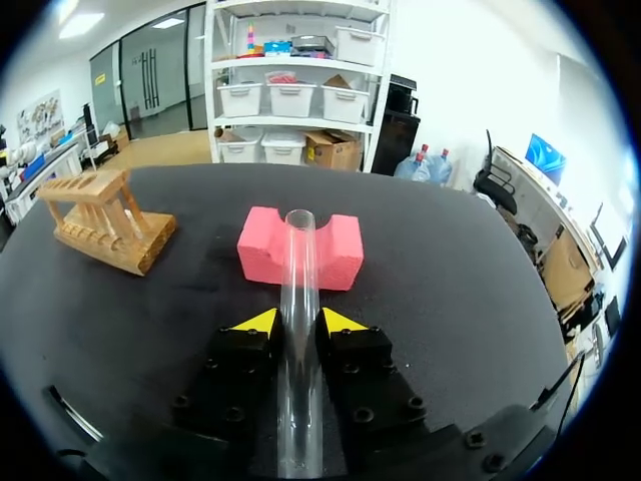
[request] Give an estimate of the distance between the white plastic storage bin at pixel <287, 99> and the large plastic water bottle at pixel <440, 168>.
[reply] ~55.7 in
